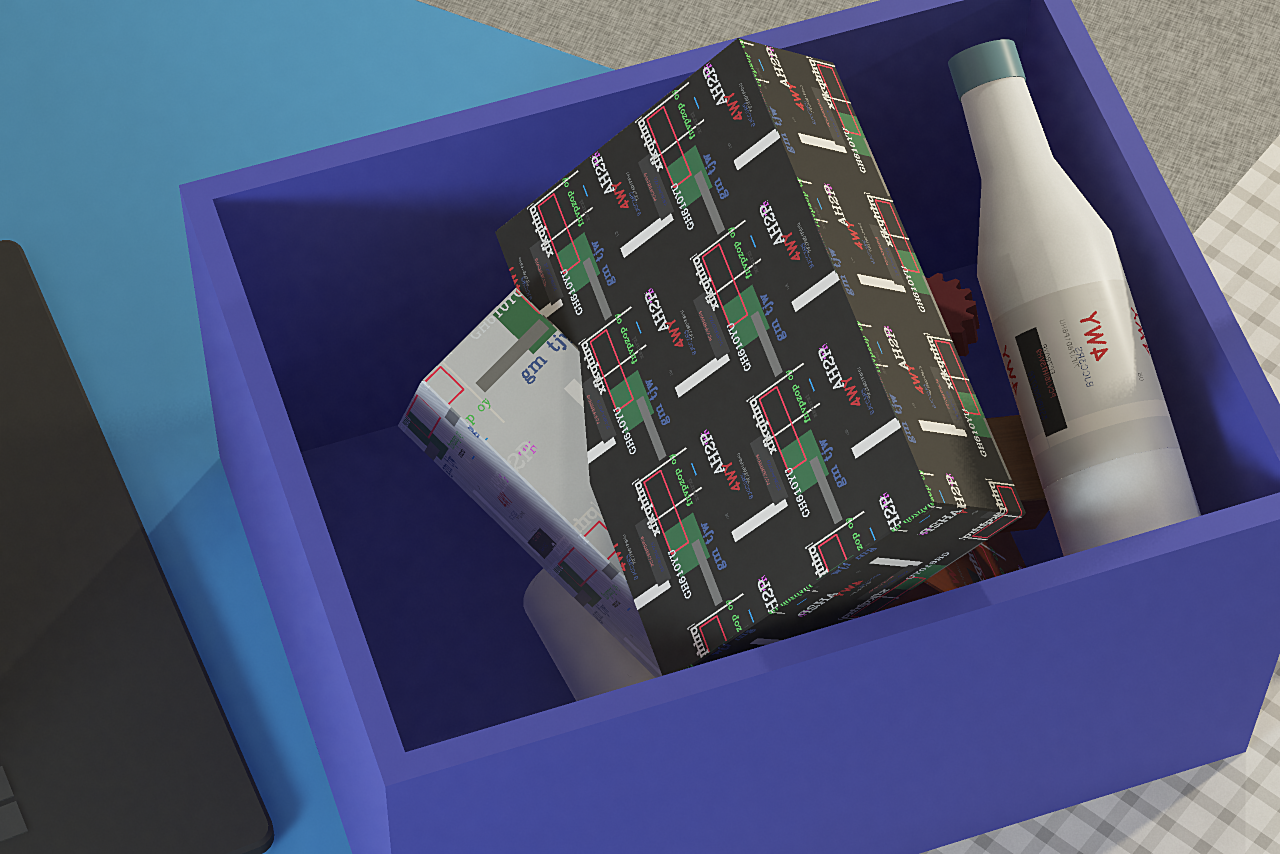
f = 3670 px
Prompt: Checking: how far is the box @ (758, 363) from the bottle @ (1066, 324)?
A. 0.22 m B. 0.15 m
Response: B.

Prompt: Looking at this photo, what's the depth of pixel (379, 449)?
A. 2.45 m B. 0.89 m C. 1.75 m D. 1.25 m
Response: C.

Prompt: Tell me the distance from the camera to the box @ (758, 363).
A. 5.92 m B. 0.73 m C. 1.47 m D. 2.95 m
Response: C.

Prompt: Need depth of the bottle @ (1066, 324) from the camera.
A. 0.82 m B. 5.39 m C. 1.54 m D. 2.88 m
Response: C.

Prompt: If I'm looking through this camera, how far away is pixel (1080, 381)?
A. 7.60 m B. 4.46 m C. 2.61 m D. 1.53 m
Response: D.

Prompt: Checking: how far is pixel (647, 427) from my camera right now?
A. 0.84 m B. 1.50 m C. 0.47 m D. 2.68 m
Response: B.

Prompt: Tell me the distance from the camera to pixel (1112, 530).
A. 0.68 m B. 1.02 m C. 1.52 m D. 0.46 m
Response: C.

